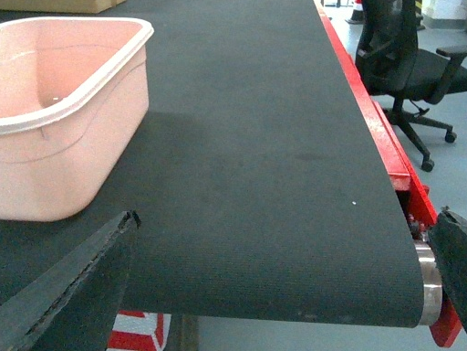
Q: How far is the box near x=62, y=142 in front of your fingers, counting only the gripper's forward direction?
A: 214 mm
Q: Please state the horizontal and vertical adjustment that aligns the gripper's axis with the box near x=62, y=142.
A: 186 mm left, then 102 mm down
